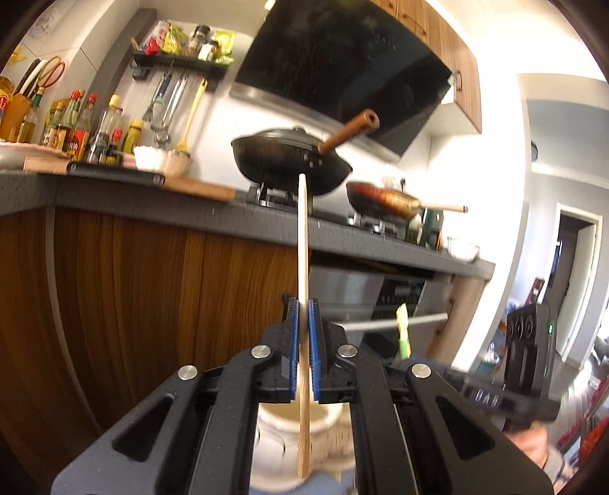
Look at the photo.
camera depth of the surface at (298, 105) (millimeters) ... 822
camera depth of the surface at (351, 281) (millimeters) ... 483
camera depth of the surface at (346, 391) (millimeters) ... 66
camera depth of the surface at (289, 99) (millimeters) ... 796
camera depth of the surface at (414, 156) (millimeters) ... 1239
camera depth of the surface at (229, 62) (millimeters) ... 611
